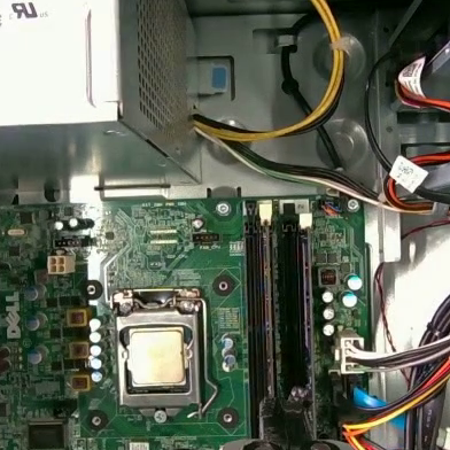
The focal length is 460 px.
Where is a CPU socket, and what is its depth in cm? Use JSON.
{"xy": [161, 328], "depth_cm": 25.4}
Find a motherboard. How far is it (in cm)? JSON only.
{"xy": [125, 332], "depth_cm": 25.5}
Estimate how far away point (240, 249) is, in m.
0.26
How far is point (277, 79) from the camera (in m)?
0.27
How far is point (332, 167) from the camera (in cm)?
26.9
